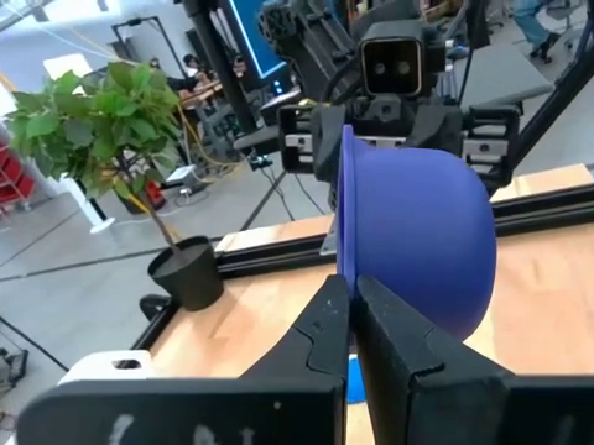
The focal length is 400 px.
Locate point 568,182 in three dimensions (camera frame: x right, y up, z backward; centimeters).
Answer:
(43.6, 6.5, -61.5)

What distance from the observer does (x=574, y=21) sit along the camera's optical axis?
11.174 feet

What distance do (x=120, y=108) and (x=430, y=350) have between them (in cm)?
54.6

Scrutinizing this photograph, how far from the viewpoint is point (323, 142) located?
0.27 meters

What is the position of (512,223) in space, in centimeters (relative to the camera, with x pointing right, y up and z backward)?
(31.6, -0.1, -56.6)

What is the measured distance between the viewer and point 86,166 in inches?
22.21

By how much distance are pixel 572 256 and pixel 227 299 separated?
0.54 m

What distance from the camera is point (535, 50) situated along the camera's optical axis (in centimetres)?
361.1

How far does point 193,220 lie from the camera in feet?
12.60

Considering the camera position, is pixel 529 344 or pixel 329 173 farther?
pixel 529 344

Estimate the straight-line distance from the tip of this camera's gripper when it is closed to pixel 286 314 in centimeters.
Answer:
52.6

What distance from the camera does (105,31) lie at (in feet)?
16.03

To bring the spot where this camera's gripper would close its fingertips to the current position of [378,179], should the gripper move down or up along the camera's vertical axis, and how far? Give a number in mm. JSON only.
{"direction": "up", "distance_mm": 33}

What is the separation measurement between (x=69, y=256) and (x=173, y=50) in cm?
268.8

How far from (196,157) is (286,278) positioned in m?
4.65

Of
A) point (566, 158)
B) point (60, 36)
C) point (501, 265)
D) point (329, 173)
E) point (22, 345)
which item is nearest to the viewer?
point (329, 173)

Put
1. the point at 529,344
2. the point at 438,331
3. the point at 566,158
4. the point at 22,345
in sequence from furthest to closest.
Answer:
1. the point at 22,345
2. the point at 566,158
3. the point at 529,344
4. the point at 438,331

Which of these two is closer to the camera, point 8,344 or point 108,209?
point 8,344

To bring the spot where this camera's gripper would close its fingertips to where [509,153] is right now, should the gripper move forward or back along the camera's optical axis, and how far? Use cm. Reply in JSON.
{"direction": "forward", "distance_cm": 15.9}

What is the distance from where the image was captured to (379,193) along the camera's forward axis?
113 mm

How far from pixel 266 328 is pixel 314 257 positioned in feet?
0.50

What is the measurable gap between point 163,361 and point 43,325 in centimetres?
302.9

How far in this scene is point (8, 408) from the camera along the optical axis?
231.2cm

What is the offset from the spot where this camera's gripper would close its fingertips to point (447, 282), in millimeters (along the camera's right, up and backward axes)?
(26, 3, -1)

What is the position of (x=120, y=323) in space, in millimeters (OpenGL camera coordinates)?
(-1153, -663, -2679)

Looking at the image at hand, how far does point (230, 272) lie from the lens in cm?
77.2
